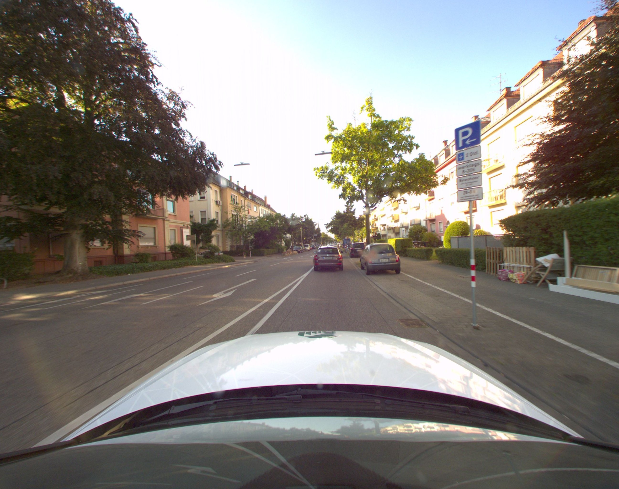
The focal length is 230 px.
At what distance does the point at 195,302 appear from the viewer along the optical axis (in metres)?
6.62

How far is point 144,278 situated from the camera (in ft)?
45.4

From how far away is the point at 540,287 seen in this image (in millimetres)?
6763

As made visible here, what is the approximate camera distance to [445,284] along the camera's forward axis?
806cm

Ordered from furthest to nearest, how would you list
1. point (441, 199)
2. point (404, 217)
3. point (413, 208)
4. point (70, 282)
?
point (404, 217), point (413, 208), point (441, 199), point (70, 282)

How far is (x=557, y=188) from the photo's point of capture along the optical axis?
8.63m

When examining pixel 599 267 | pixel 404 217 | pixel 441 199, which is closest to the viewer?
pixel 599 267

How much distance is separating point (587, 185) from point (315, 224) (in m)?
70.1

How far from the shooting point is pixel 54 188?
10574mm

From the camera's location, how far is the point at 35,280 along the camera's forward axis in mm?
12955

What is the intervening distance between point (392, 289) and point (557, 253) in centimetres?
490

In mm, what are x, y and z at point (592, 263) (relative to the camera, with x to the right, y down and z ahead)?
(7273, 517, 6048)

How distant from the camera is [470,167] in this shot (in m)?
4.13

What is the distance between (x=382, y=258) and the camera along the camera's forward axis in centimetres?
1102

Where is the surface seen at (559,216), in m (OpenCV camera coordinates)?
(6.91, -0.73, 6.52)

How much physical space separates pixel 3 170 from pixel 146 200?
574 centimetres

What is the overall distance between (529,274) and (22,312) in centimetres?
1580

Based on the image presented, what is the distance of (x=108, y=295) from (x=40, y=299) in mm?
3415

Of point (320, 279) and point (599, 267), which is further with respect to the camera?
point (320, 279)

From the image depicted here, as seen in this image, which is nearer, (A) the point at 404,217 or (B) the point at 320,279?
(B) the point at 320,279

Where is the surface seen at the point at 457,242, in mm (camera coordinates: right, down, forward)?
(8680, -15, 13969)

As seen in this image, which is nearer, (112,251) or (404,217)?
(112,251)

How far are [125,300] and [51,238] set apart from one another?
12.7 m
